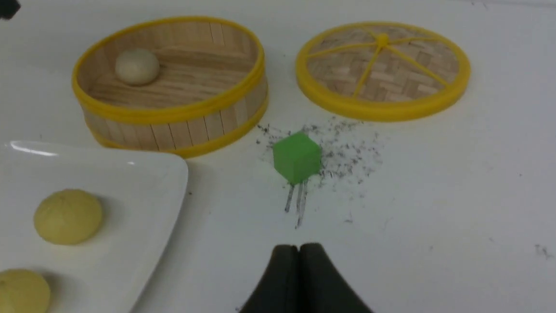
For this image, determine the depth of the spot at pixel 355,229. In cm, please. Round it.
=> 40 cm
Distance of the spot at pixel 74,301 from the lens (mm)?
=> 353 mm
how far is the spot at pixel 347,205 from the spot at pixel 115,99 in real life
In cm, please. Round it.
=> 30 cm
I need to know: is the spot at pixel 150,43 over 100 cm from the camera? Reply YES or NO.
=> NO
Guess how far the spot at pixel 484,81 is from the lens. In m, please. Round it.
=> 0.56 m
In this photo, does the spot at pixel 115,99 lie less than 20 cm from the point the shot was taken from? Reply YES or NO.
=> NO
